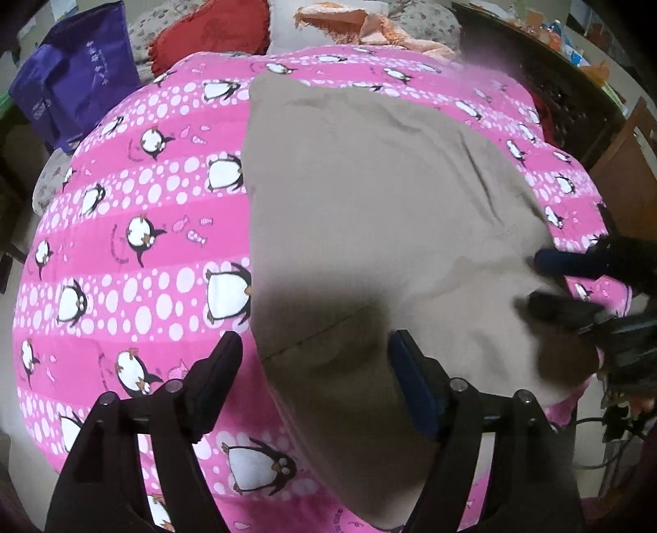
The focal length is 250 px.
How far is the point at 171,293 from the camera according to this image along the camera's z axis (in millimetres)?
188

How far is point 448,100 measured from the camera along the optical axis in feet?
0.96

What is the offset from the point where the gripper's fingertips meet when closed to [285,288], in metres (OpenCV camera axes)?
(-0.019, -0.023, 0.034)

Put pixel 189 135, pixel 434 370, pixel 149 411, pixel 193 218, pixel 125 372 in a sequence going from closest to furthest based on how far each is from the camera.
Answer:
pixel 149 411 → pixel 434 370 → pixel 125 372 → pixel 193 218 → pixel 189 135

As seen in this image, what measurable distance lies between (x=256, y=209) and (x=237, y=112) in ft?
0.55

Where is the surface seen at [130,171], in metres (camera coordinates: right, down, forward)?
(-0.222, -0.117, 0.228)

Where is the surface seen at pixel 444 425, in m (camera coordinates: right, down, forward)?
(0.040, 0.048, 0.060)

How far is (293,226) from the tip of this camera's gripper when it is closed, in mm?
83

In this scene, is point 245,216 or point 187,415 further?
point 245,216

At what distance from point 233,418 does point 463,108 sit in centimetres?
48.9

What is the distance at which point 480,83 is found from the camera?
335 millimetres

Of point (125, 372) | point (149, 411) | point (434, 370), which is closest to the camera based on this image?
point (149, 411)

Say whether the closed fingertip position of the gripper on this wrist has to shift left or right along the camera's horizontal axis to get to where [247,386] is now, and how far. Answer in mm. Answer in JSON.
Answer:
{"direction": "left", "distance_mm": 48}

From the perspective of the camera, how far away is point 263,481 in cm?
13.4

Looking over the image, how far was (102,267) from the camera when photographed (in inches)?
7.46

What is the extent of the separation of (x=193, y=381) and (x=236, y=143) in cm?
25.9

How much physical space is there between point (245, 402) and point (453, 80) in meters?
0.57

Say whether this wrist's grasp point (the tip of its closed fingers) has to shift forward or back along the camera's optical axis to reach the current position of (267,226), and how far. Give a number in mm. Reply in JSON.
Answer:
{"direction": "forward", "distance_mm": 52}

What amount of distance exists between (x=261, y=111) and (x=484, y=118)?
0.35 metres

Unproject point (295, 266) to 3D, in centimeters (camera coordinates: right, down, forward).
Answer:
(-1.3, -0.2, 16.8)

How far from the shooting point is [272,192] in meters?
0.19

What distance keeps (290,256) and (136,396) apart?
0.17m

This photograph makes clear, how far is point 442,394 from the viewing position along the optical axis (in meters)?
0.07

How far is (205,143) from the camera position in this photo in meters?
0.25

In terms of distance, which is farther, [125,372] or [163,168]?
[163,168]

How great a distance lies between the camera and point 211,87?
0.814 feet

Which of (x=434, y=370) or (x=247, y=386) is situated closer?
(x=434, y=370)
